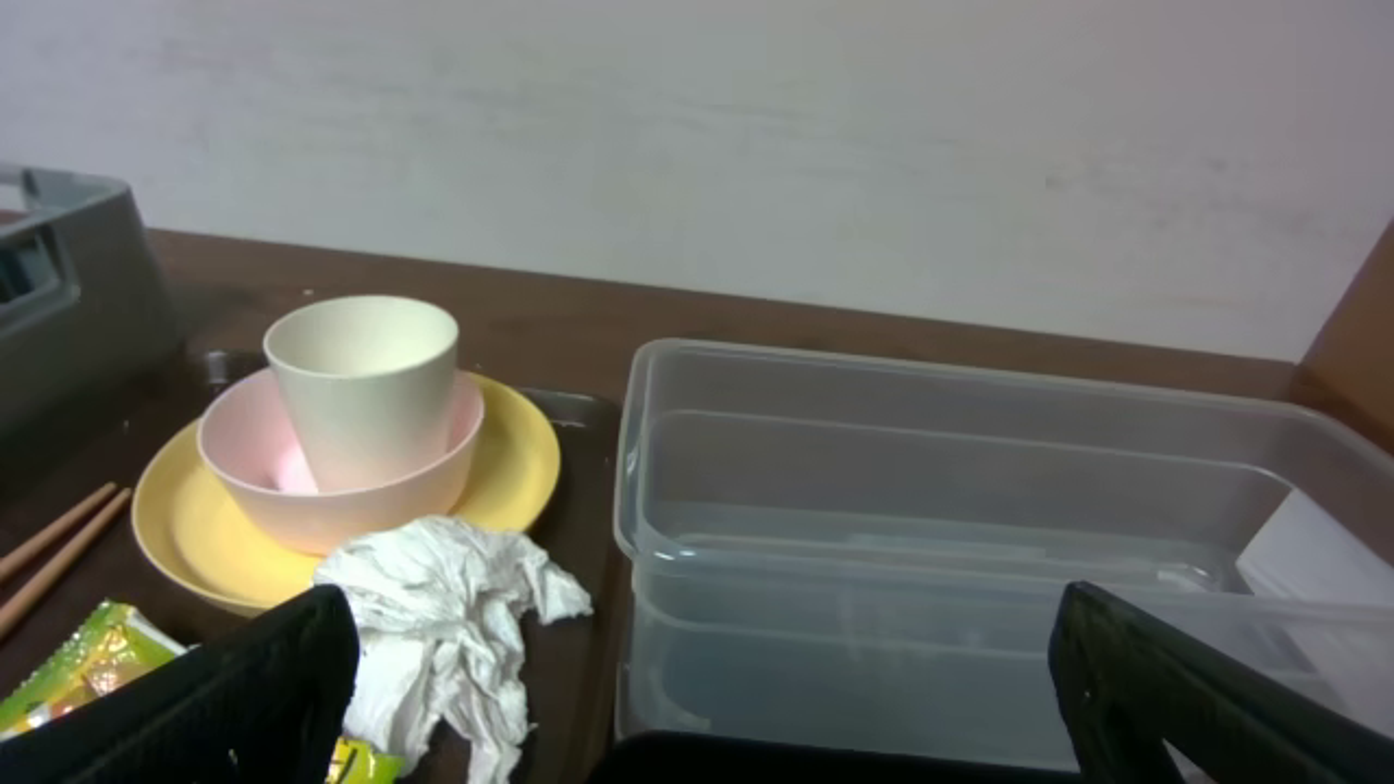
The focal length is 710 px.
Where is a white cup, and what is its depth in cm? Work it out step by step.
Pixel: (360, 349)
Edge pixels: (288, 414), (453, 359)
Size in the image = √((453 - 288)² + (414 - 359)²) = 174 px
Physical size ≈ 7.1 cm
Distance = focal length · physical size / size in the image = 710 · 7.1 / 174 = 29.0 cm
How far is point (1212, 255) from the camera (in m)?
0.581
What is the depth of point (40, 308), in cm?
35.5
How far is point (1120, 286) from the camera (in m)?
0.599
